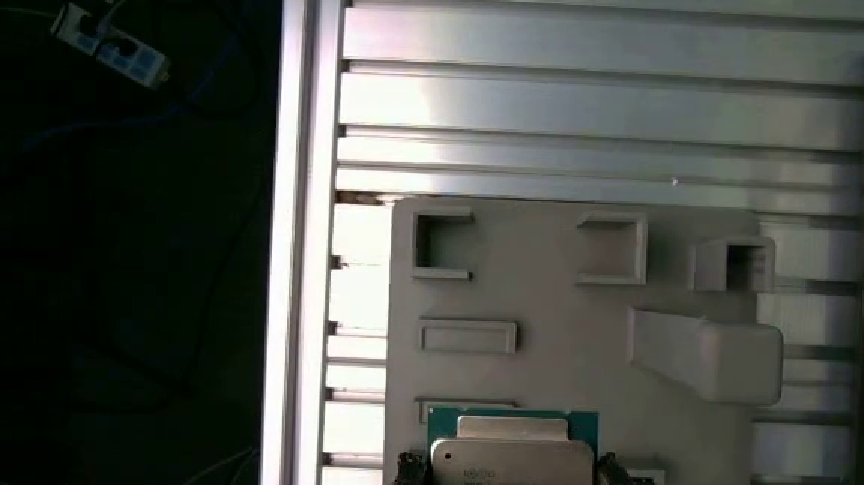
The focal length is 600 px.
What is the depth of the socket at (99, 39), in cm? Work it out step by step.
Actual size ≈ 25.0 cm
Endpoints: (58, 17), (166, 76)
Size in pixels = √((166 - 58)² + (76 - 17)²) = 123 px
Depth = focal length · actual size / size in pixels = 600 · 25.0 / 123 = 122.0 cm
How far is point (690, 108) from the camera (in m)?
0.355
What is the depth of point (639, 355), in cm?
33.4
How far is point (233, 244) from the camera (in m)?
1.196
